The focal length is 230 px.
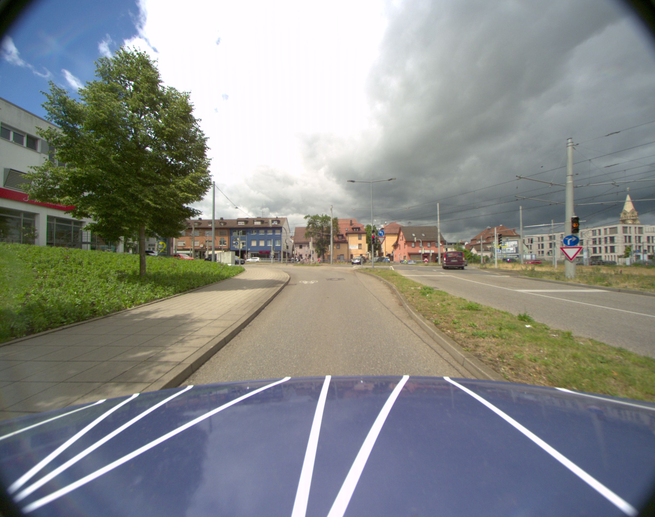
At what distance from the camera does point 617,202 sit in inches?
688

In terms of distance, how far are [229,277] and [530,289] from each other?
50.2 ft

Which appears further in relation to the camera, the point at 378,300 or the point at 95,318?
the point at 378,300

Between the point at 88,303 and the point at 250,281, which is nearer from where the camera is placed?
the point at 88,303

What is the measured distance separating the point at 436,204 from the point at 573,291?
3274cm

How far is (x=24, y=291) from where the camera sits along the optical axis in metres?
6.67

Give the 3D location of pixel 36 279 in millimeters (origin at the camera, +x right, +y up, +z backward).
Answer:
(-10464, -657, -8232)

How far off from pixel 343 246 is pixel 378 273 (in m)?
46.6

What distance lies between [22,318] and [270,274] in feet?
42.9

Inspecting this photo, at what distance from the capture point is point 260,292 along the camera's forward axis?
32.1ft

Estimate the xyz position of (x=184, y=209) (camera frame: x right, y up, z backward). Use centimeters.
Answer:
(-648, 231, -1034)

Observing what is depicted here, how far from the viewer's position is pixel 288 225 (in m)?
71.9

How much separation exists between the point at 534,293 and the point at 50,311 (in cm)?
1495

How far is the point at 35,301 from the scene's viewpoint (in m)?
5.79

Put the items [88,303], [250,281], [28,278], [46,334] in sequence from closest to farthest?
[46,334] → [88,303] → [28,278] → [250,281]

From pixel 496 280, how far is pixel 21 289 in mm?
20078

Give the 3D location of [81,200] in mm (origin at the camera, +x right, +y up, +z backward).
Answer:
(-8368, 2043, -7776)

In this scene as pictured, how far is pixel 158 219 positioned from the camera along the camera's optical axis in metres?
10.6

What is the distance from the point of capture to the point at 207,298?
816 cm

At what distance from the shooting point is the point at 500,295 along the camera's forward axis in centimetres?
883

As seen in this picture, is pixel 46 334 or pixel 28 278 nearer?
pixel 46 334

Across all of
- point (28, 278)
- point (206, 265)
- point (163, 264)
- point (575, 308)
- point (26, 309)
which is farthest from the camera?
point (206, 265)

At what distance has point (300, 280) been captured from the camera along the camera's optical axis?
592 inches
